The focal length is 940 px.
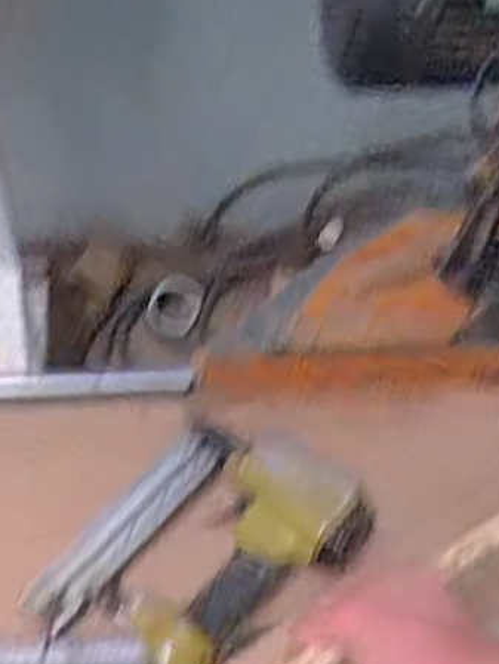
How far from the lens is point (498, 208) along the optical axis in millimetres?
877

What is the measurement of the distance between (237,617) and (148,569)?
3.07 inches

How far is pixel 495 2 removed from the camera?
0.83 meters

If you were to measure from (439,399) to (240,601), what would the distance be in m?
0.27

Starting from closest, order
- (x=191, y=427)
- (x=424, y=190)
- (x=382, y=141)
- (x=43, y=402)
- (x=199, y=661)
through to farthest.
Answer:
(x=199, y=661) < (x=191, y=427) < (x=43, y=402) < (x=382, y=141) < (x=424, y=190)

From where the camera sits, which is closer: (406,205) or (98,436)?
(98,436)

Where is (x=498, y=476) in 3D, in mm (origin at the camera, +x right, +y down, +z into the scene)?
(221, 129, 842)

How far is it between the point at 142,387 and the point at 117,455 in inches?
2.70

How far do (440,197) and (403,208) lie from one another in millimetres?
70

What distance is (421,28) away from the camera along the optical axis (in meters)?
0.90

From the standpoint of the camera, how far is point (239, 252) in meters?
1.90

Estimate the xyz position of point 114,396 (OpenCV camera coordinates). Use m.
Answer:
(-0.121, 0.058, 0.829)

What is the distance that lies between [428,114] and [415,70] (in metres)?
0.42

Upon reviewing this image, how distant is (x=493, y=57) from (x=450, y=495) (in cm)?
43.0

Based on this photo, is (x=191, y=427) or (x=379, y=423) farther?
(x=379, y=423)

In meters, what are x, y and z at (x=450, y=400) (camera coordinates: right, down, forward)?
(0.177, 0.061, 0.836)

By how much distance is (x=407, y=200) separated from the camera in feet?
5.86

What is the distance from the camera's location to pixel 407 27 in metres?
0.92

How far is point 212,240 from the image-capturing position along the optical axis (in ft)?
6.13

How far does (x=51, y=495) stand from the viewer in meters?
0.80

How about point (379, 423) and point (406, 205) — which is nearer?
point (379, 423)

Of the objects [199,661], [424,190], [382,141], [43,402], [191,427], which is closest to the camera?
[199,661]

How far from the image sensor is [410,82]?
107.8cm
